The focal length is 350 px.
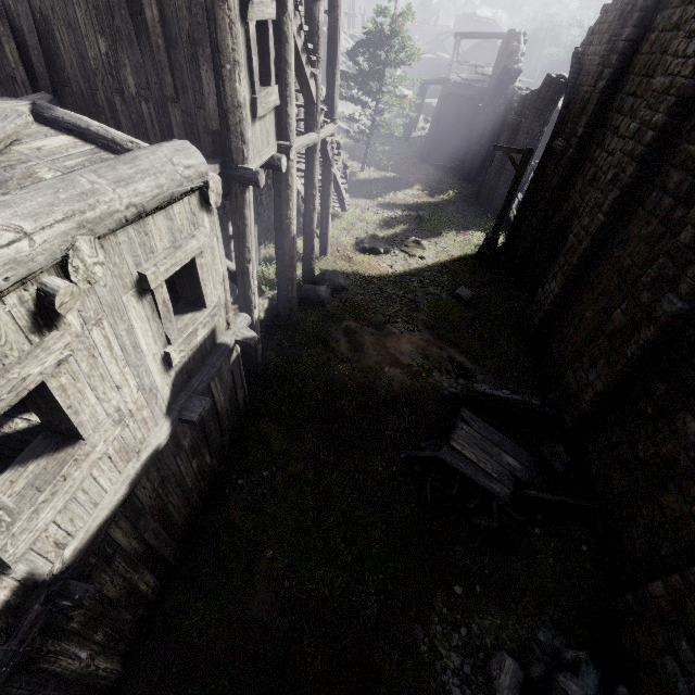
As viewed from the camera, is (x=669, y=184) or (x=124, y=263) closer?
(x=124, y=263)

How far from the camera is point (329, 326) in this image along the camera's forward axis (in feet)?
36.8

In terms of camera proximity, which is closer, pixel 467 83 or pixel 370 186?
pixel 370 186

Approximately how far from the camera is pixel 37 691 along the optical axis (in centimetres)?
342

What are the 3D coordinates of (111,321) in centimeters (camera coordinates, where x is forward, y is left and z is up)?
(345, 235, 25)

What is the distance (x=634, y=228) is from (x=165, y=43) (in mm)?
10591

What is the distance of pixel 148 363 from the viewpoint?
163 inches

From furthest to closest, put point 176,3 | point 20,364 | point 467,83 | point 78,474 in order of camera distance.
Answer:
1. point 467,83
2. point 176,3
3. point 78,474
4. point 20,364

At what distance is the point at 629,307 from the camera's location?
7555mm

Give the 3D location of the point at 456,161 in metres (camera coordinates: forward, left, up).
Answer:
(27.95, -8.78, 14.98)

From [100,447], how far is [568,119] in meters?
18.5

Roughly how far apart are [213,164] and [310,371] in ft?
16.9

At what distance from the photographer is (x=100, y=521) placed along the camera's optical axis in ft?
12.2

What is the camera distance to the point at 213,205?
4.75m

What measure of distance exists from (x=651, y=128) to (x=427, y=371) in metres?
7.92

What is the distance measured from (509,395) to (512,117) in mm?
17475

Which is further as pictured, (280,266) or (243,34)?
(280,266)

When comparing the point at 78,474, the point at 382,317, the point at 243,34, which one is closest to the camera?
the point at 78,474

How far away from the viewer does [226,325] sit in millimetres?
6133

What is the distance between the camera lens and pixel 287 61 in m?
6.96

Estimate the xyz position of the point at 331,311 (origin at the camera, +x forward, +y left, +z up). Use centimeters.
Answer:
(1158, 52, 121)

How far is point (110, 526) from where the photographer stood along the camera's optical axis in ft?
12.7

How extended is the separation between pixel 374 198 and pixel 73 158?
18.3 metres
